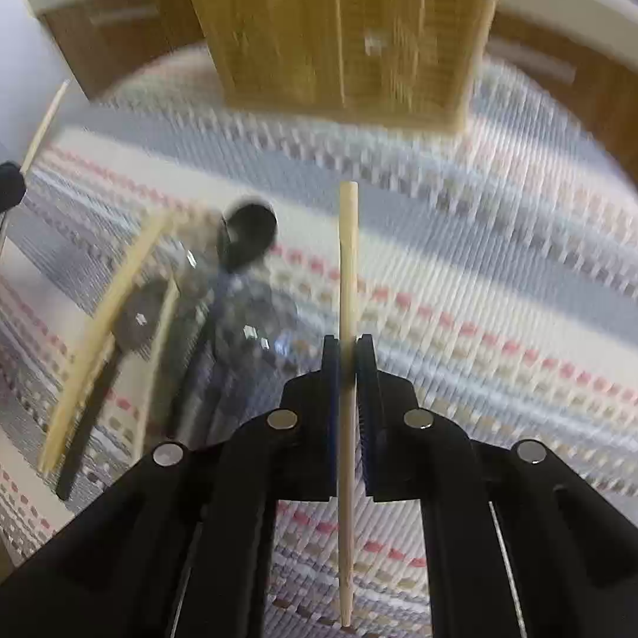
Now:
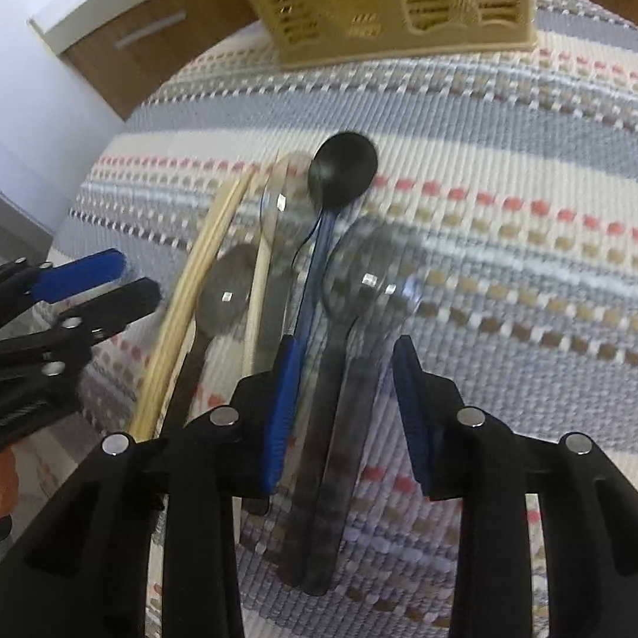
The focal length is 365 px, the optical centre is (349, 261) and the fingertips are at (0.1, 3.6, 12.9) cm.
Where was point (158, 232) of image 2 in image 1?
[91, 243]
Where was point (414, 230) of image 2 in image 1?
[292, 299]
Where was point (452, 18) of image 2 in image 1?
[384, 97]
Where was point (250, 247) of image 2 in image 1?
[163, 283]
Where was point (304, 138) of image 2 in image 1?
[225, 187]
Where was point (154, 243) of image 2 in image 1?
[86, 253]
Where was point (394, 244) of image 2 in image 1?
[274, 308]
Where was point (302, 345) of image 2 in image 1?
[192, 374]
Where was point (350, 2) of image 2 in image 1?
[294, 65]
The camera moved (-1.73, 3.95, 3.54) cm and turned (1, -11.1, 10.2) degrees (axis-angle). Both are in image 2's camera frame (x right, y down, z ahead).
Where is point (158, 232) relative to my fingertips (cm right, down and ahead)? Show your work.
Same point in image 1: (91, 243)
Lens distortion: too large to triangulate
Depth by eye ≈ 21.1 cm
Right of the camera ≈ -12.2 cm
Down from the camera ≈ -1.9 cm
Offset = (right, down, depth) - fingertips = (-12.2, -1.9, 21.1) - (0.1, 3.6, 12.9) = (-12.3, -5.5, 8.2) cm
Between the fingers? no
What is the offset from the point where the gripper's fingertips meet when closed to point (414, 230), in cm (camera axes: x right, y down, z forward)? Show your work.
Same point in image 1: (292, 299)
Lens distortion: small
Without the rotation = (292, 299) rotated by (-1, 11.1, -10.2) degrees = (371, 308)
Parallax in y = 308 - 230 = 78 px
Pixels from centre = 308 - 261 = 47 px
Depth = (focal length · move down - pixels from centre · move ahead) / parallax = (365 · 3.95 - 47 · 3.54) / 78 = (1441.75 - 166.38) / 78 = 1275.37 / 78 = 16.4 cm
Right of the camera = (x - centre x) · depth / focal length = (414 - 349) · 16.4 / 365 = 2.9 cm
Down from the camera = (y - centre y) · depth / focal length = (230 - 261) · 16.4 / 365 = -1.4 cm
Offset = (right, down, depth) - fingertips = (2.9, -1.4, 16.4) - (0.1, 3.6, 12.9) = (2.8, -5.0, 3.5) cm
Between the fingers? no
